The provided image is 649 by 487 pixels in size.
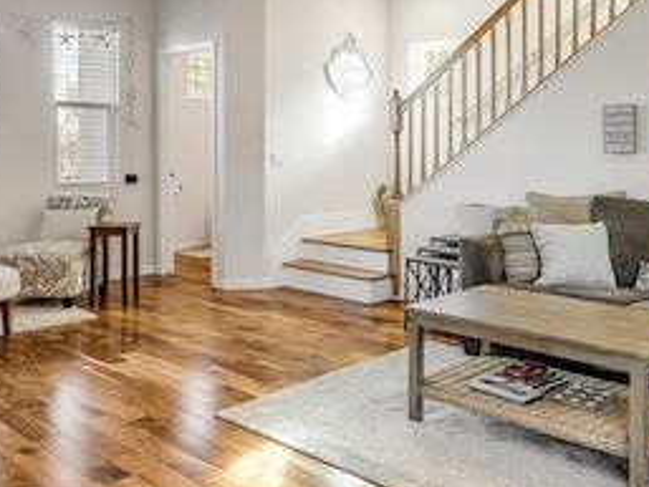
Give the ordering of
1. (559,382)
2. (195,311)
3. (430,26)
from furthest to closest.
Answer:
(430,26), (195,311), (559,382)

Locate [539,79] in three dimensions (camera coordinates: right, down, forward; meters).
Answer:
(1.67, -1.27, 5.37)

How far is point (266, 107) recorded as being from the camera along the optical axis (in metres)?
6.39

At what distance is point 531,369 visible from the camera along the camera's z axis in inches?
132

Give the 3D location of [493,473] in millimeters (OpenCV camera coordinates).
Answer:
(689, 896, 2987)

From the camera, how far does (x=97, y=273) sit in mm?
6559

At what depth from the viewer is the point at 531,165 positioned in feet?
16.9

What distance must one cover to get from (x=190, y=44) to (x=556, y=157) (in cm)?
359

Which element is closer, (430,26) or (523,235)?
(523,235)

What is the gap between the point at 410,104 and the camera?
6.12 m

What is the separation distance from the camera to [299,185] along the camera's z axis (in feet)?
22.4

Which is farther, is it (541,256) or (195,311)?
(195,311)

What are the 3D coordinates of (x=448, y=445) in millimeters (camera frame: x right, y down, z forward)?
(555, 856, 3261)

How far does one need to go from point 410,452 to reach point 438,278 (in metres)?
2.46

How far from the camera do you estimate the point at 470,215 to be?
505cm

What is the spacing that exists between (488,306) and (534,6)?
148 inches

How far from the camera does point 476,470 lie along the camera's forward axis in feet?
9.90

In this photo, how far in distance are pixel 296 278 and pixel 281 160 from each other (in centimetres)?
107

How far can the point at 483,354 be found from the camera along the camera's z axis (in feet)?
13.8

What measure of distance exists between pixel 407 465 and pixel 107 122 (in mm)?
4960

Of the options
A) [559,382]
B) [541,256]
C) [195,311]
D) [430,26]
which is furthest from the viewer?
[430,26]

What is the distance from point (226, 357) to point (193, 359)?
193mm
